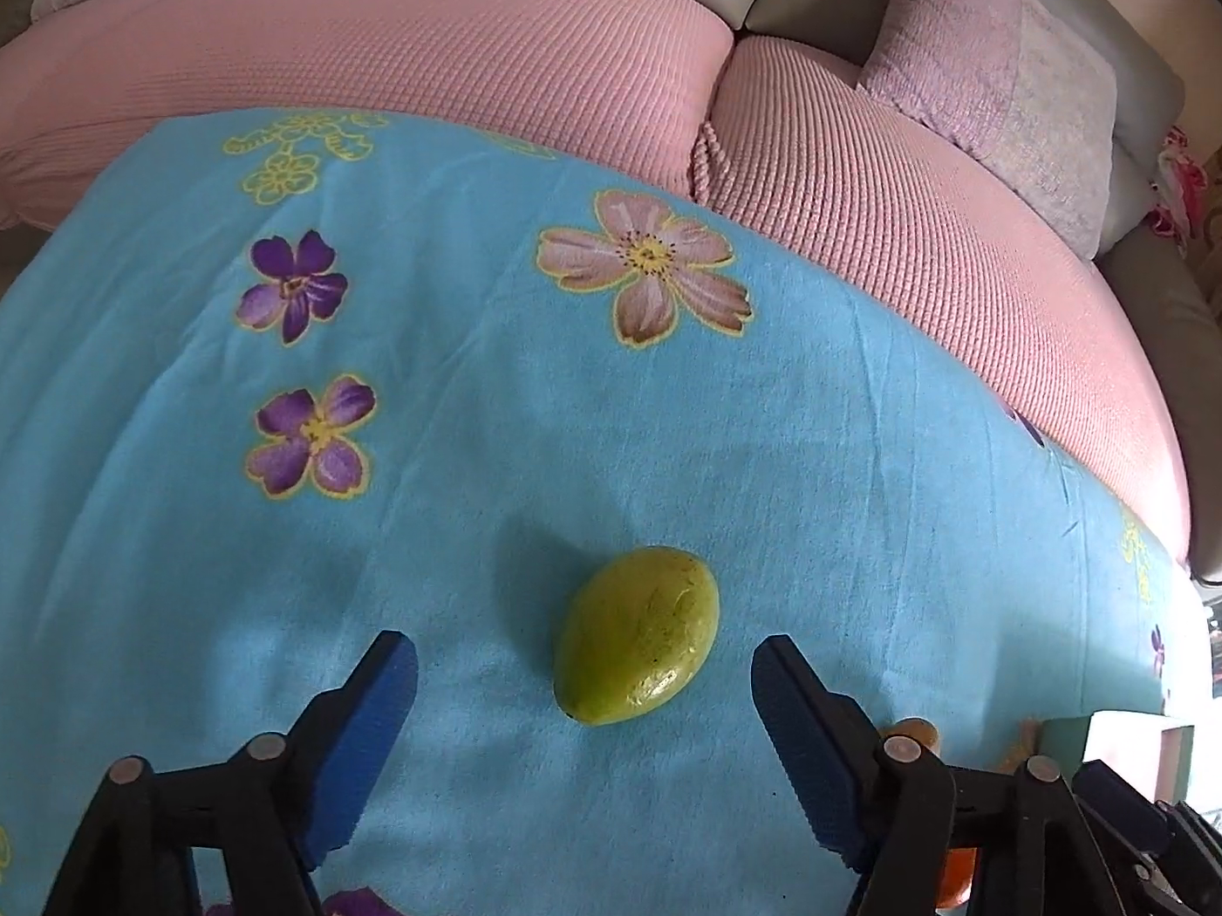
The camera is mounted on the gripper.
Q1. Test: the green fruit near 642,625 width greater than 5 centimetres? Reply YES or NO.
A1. NO

